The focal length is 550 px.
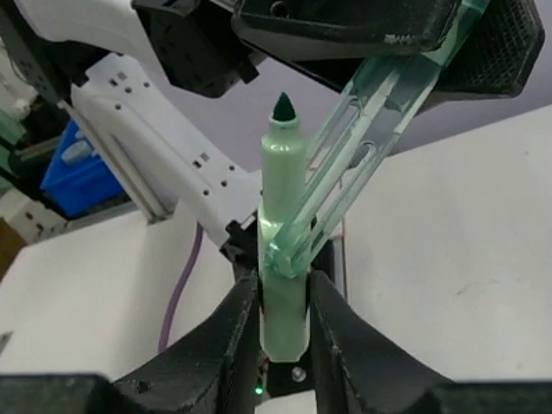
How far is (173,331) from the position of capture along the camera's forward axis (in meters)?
0.652

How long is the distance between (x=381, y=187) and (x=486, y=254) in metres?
0.184

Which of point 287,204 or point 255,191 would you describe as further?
point 255,191

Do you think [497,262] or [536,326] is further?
[497,262]

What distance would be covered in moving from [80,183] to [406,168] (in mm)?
664

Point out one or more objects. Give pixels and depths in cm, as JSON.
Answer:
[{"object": "cap", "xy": [390, 126], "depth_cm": 11.2}]

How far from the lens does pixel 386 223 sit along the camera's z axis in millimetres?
642

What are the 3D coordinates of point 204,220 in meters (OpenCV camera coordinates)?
(-0.065, 0.013, 0.498)

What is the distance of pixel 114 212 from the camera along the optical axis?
3.120ft

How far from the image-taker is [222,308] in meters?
0.117

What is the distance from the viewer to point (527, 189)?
588 mm

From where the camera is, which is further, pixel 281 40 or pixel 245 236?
pixel 245 236

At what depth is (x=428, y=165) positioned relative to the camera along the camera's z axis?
69.2cm

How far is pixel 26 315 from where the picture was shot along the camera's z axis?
2.671ft

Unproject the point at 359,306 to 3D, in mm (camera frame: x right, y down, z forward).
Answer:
(87, 104, 566)

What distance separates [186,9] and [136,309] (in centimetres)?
51.3

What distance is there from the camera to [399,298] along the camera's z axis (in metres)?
0.551

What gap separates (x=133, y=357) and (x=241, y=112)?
356 millimetres
